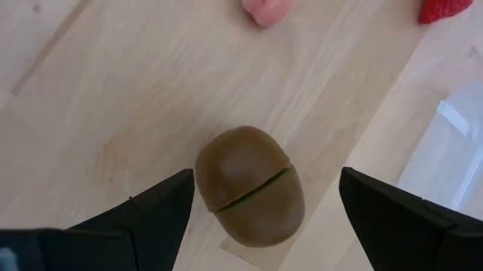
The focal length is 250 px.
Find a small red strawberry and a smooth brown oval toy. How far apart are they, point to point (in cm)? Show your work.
Small red strawberry: pixel (430, 13), depth ≈ 18.0 cm
Smooth brown oval toy: pixel (247, 178), depth ≈ 11.4 cm
Offset across the image ≈ 17.7 cm
Depth offset = 18.0 - 11.4 = 6.6 cm
Total distance = √(offset across the image² + depth offset²) = √(17.7² + 6.6²) = 18.9 cm
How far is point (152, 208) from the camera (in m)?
0.068
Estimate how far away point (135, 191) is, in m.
0.141
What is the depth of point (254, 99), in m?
0.156
